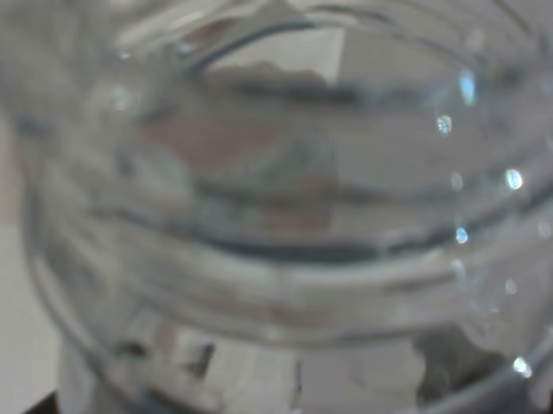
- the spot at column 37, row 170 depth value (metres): 0.237
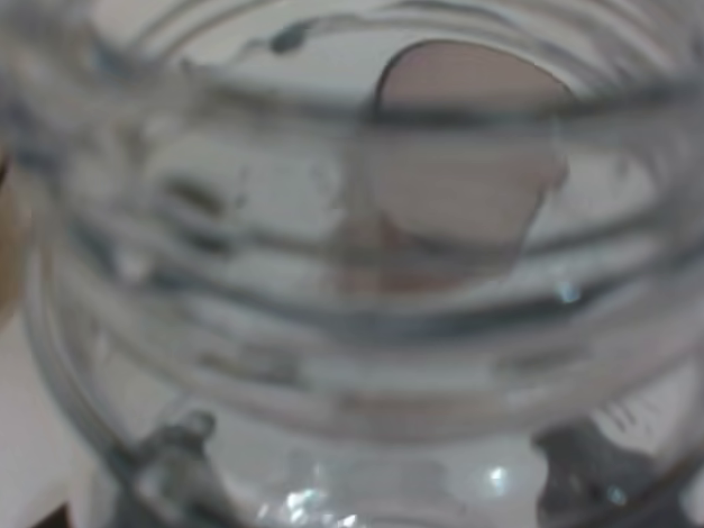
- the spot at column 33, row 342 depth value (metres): 0.231
